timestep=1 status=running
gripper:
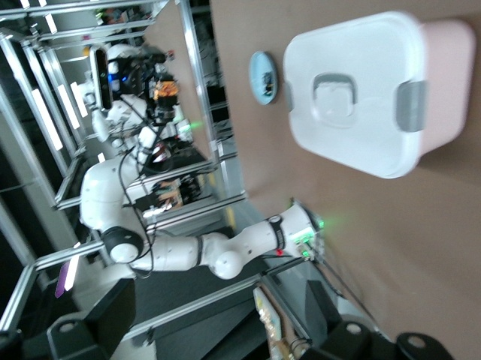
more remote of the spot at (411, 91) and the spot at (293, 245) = The spot at (293, 245)
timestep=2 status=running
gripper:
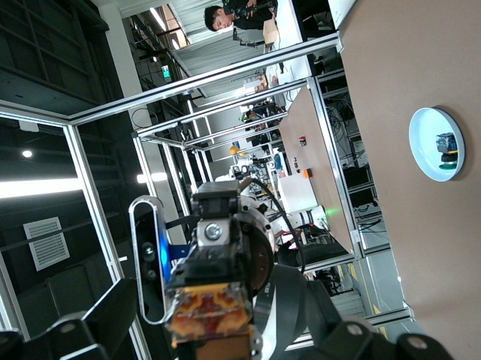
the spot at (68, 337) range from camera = 10.0 cm
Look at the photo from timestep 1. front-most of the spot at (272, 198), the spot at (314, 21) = The spot at (314, 21)
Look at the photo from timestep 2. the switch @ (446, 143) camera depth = 64.4 cm
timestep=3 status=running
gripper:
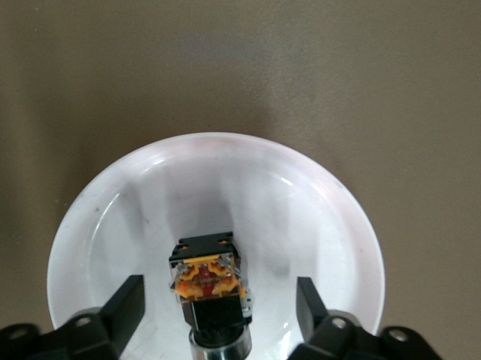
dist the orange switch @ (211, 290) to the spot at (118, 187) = 7.3 cm
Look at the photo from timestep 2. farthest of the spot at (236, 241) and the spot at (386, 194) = The spot at (386, 194)
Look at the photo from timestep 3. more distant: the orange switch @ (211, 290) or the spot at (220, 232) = The spot at (220, 232)
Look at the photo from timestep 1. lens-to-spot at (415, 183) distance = 59.1 cm
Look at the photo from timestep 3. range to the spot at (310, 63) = 15.4 cm
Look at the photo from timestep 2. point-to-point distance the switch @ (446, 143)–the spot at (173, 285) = 69.5 cm
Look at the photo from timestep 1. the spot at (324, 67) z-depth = 51.1 cm
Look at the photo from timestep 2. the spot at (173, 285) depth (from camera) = 19.0 cm
